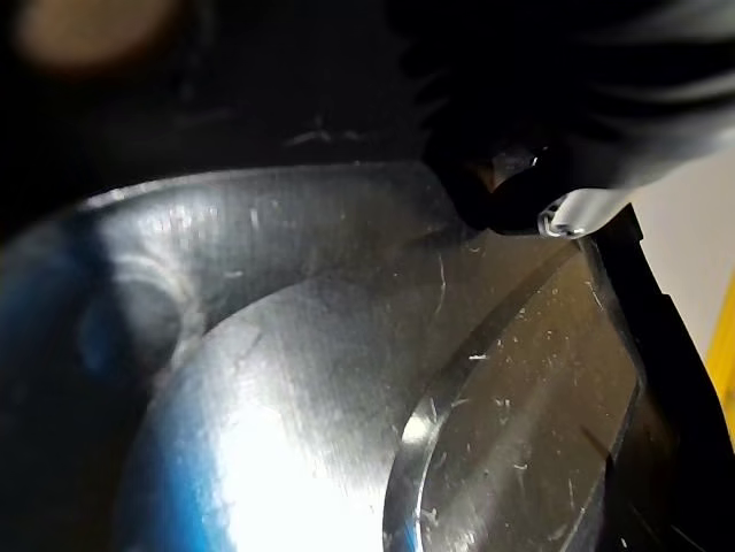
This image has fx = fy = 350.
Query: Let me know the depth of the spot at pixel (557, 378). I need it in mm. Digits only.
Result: 120
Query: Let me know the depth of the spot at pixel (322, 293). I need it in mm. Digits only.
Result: 96
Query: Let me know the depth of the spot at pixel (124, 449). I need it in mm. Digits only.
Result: 98
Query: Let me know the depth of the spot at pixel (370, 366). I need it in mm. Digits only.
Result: 98
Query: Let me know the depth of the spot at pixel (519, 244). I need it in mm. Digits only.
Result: 118
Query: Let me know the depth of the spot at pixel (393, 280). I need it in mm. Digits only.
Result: 109
